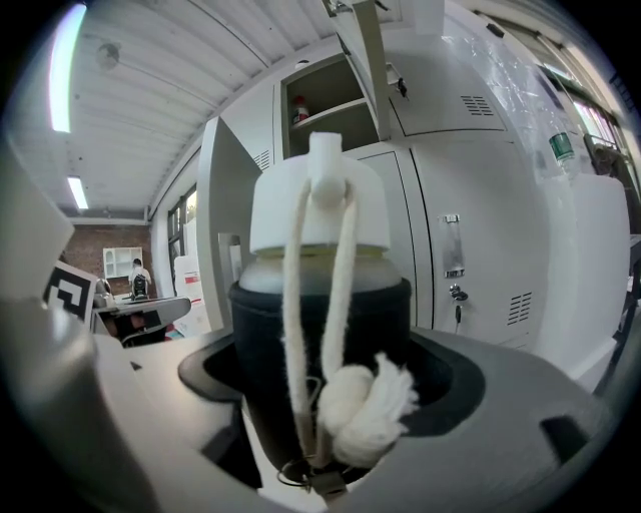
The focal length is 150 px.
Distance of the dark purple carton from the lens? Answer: not in the image
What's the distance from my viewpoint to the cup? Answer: 59 mm
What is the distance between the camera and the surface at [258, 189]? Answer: 77 mm
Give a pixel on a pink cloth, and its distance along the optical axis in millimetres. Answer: can't see any pink cloth
